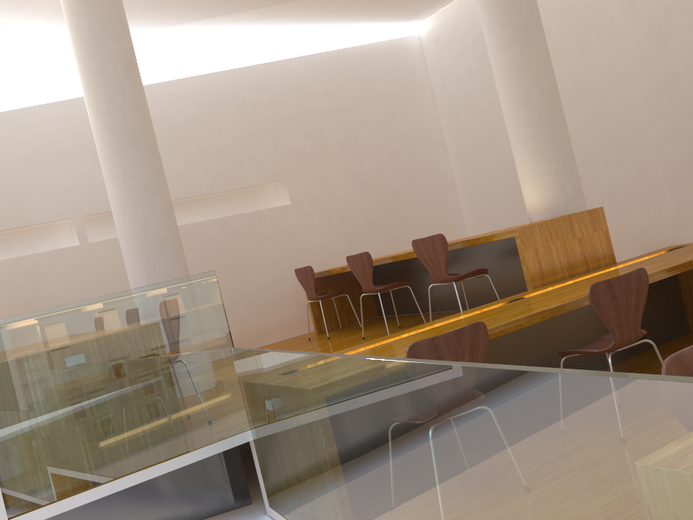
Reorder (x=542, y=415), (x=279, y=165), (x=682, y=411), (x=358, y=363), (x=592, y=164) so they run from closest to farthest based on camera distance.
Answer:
(x=682, y=411)
(x=542, y=415)
(x=358, y=363)
(x=592, y=164)
(x=279, y=165)

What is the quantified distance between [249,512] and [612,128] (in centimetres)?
494

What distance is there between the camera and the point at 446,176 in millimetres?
8685

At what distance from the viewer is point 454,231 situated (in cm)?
865

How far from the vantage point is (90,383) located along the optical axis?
3.02 meters

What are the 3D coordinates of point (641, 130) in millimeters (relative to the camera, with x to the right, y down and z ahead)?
(2629, -1157, 6349)

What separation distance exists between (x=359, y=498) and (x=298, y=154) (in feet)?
19.1

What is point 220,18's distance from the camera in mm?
6881

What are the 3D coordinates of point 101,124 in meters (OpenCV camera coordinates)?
(-1.73, -0.96, 5.03)

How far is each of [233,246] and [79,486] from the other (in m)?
4.49

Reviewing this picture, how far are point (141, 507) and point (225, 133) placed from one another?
479cm

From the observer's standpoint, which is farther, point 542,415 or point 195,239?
point 195,239

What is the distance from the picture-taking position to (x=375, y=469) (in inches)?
83.4

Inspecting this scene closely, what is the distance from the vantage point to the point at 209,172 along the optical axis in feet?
23.9

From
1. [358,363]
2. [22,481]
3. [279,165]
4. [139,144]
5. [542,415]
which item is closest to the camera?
[542,415]

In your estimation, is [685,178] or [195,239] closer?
[685,178]

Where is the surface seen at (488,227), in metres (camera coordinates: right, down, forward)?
(1.67, -0.38, 8.39)

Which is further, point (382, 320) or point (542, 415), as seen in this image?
point (382, 320)

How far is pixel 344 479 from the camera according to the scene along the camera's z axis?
2.38 m

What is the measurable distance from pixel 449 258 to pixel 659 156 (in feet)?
6.76

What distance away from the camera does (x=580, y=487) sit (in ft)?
4.21

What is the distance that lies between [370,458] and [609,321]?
1.51 metres

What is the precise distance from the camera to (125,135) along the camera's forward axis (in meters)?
5.03
